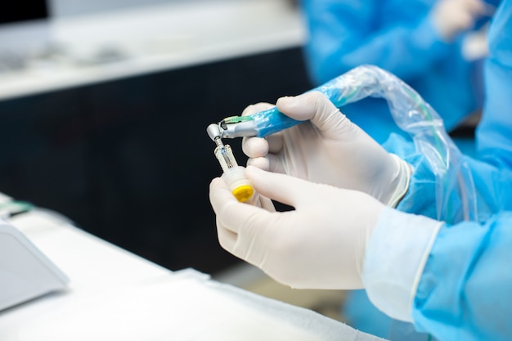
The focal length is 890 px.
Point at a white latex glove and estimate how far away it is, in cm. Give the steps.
Pixel: (299, 230)
Endpoints: (214, 210), (365, 246)
Size in pixels = sqrt((365 - 214)^2 + (246 - 210)^2) = 155 px
Real size ≈ 12.5 cm
Depth = focal length * real size / size in pixels = 890 * 12.5 / 155 = 71.8 cm
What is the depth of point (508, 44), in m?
0.920
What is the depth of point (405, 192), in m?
0.853
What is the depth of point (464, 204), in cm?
89.9
